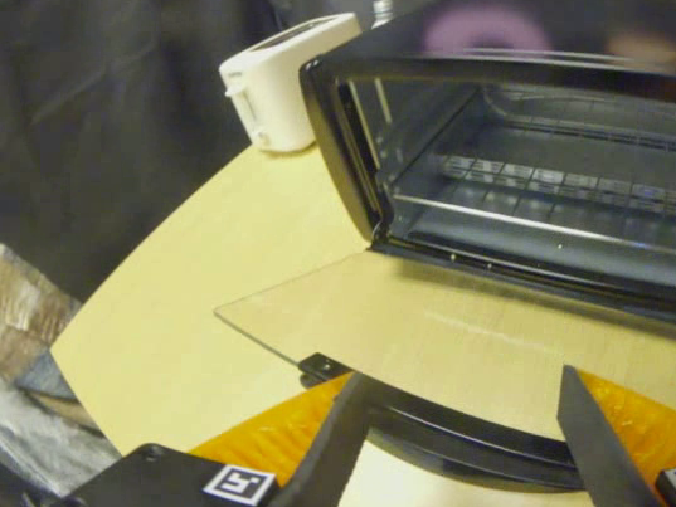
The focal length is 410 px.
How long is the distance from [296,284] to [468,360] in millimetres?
183

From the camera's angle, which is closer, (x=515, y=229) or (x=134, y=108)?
(x=515, y=229)

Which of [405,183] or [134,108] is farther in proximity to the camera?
[134,108]

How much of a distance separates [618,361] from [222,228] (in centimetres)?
45.7

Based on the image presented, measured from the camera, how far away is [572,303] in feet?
0.86

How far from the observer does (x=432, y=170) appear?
1.106ft

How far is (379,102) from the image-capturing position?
0.26 metres

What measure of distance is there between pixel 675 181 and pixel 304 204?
38.7 centimetres

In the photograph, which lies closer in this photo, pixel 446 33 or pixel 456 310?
pixel 446 33

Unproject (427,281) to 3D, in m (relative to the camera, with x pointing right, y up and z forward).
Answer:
(0.072, -0.026, 0.332)

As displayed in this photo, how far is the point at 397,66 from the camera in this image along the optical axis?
197mm

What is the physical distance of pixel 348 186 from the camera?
292 millimetres

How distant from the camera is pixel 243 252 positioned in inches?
18.17

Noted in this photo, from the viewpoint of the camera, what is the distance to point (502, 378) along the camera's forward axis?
25.6 cm

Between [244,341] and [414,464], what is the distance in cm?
20.2

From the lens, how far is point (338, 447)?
11.4cm

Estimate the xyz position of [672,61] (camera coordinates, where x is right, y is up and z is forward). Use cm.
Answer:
(13.5, 9.5, 11.3)
